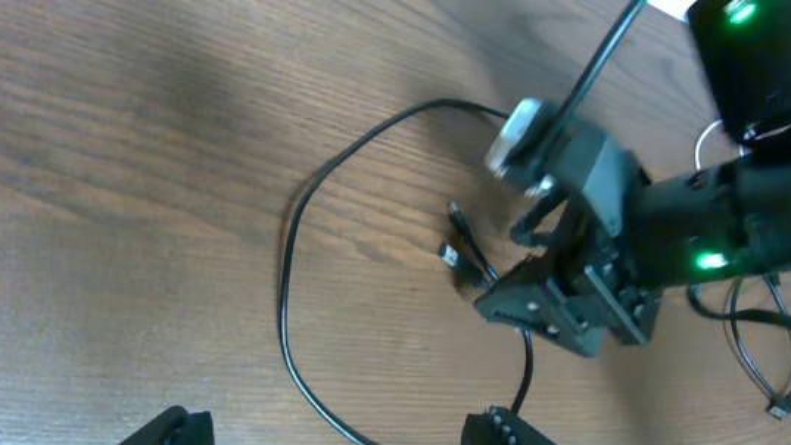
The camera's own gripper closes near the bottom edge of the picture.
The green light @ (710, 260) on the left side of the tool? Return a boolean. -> False
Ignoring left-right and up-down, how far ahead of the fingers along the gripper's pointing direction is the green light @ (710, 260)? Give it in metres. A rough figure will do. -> 0.13 metres
